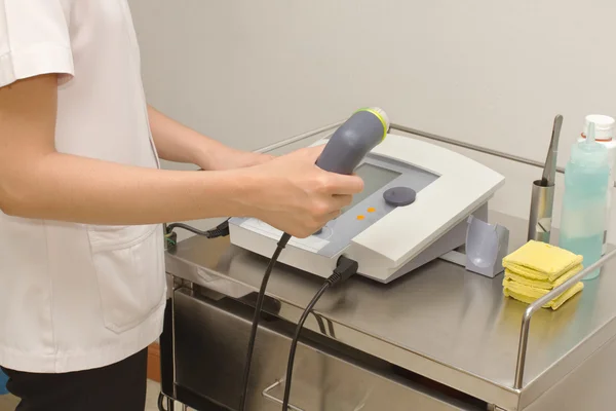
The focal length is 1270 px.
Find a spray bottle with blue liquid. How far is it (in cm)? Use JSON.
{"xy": [585, 199], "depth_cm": 157.3}
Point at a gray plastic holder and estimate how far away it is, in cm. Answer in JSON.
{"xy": [486, 247], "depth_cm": 162.3}
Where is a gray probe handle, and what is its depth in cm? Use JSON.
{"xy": [351, 143], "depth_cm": 139.9}
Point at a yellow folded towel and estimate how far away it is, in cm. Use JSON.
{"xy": [541, 261], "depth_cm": 152.0}
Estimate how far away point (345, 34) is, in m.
2.024
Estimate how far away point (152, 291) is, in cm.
155.1
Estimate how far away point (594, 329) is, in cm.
149.1
